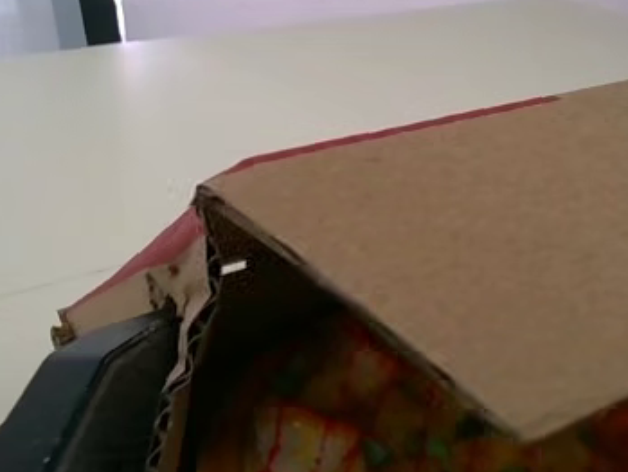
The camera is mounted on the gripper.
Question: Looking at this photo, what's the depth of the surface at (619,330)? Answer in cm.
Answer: Looks like 6.3 cm.

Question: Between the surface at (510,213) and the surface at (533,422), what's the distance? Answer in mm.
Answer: Looks like 29 mm.

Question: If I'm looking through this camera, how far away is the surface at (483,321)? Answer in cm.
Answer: It's 6.2 cm away.

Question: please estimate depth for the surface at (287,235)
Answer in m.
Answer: It's about 0.072 m away.

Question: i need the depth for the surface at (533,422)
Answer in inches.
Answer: Approximately 2.1 in.

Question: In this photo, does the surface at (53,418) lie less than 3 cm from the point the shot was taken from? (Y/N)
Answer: N

